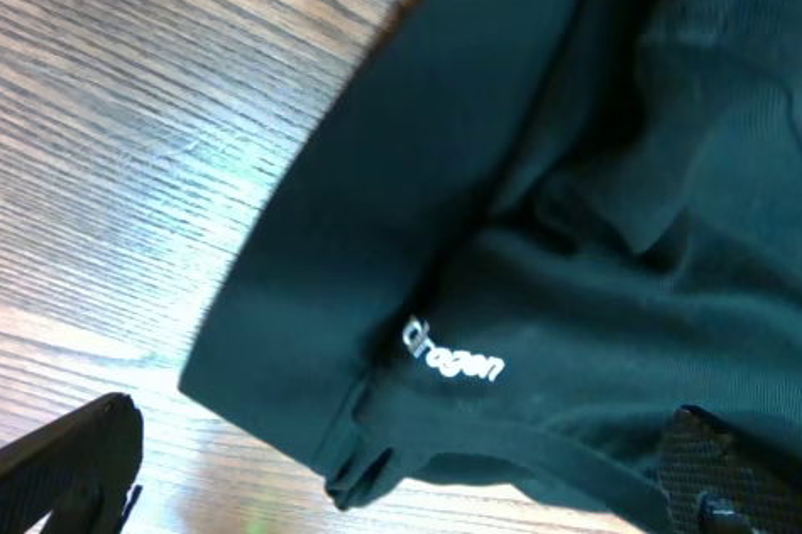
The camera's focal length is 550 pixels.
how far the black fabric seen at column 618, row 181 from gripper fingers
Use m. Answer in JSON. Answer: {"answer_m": 0.083}
